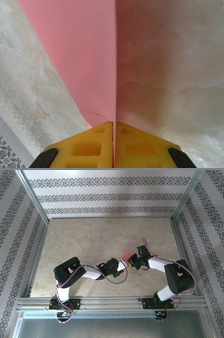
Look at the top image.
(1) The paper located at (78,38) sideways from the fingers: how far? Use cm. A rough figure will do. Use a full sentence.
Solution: To be in line with the paper located at (78,38), the fingertips should slide 2 cm left.
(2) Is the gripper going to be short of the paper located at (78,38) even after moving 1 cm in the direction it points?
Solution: Yes.
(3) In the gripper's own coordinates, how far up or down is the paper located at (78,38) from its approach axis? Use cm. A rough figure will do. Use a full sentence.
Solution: In the gripper frame, the vertical correction needed to align with the paper located at (78,38) is 4 cm up.
